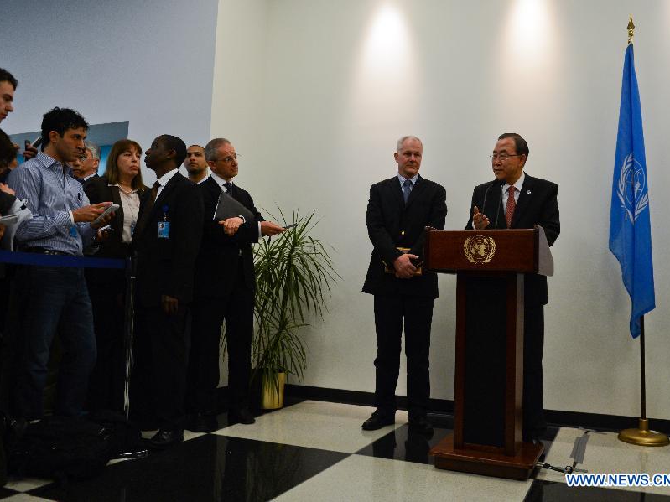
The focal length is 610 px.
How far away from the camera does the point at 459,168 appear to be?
435 centimetres

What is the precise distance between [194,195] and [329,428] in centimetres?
156

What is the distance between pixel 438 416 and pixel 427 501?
6.00 ft

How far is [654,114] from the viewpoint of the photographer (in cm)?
393

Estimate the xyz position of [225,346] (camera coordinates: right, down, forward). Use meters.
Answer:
(-0.75, 0.66, 4.22)

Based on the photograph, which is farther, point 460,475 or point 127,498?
point 460,475

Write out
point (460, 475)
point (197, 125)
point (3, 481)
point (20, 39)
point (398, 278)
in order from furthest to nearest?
1. point (20, 39)
2. point (197, 125)
3. point (398, 278)
4. point (460, 475)
5. point (3, 481)

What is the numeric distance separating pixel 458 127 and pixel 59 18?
11.2 ft

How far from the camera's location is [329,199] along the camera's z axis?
472 cm

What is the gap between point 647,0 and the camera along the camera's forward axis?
401 centimetres

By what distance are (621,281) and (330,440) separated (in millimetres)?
2105

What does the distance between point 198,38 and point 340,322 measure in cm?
234

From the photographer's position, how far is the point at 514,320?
271cm

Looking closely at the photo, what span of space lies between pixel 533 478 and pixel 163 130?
3389 millimetres

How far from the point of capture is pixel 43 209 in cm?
279

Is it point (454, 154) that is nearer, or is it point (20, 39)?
point (454, 154)

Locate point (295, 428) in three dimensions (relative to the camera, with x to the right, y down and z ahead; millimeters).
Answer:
(-228, 1028, 3542)

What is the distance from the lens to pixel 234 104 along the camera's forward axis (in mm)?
4600

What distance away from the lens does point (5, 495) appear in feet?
7.22

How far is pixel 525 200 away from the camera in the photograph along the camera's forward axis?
3.44 m

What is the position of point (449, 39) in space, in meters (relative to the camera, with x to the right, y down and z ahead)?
(0.83, -1.53, 4.47)

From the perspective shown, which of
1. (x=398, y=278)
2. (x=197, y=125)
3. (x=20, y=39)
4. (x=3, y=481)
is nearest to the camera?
(x=3, y=481)

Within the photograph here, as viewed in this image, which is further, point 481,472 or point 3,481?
point 481,472
